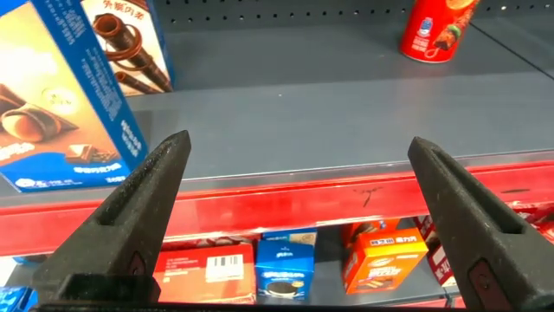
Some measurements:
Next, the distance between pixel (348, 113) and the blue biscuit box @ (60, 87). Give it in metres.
About 0.222 m, straight-line.
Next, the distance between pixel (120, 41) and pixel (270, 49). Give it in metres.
About 0.173 m, straight-line.
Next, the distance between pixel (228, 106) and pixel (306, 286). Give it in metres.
About 0.352 m, straight-line.
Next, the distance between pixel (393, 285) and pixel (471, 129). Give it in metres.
About 0.381 m, straight-line.
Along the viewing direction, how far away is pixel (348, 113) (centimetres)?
Roughly 27.3 cm from the viewpoint.
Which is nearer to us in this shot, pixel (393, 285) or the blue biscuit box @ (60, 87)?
The blue biscuit box @ (60, 87), it seems.
